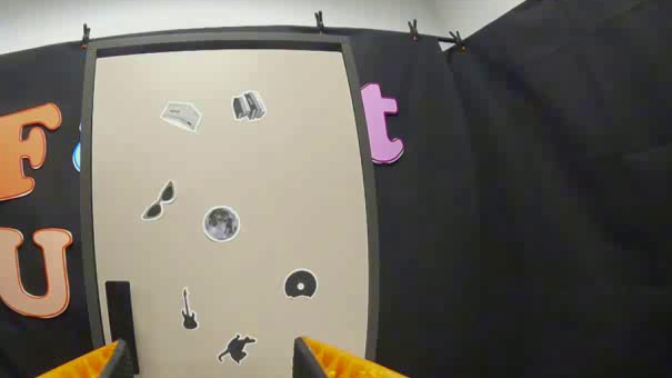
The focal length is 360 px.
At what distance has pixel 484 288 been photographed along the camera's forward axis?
113.0cm

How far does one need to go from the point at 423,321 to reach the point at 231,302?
0.821 meters

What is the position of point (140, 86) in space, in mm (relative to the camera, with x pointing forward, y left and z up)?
(404, 244, 158)

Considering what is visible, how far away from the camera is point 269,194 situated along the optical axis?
0.442m

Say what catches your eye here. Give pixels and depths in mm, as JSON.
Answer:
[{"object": "shoe cabinet", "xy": [232, 256], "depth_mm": 416}]

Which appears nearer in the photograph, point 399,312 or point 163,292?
point 163,292

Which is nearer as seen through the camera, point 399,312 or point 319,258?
point 319,258

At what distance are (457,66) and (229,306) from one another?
4.187ft

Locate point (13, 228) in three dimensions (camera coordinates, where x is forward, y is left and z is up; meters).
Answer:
(0.676, 0.831, -0.124)

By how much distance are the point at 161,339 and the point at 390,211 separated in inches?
32.09

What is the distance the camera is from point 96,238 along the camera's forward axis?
1.191ft

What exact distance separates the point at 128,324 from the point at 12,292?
659 mm

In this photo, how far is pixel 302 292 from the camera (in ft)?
1.441

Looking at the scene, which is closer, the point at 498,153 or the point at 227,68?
the point at 227,68

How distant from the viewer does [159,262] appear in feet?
1.263

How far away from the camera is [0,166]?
692 millimetres

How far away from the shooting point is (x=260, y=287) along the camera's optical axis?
16.63 inches

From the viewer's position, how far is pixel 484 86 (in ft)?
3.991
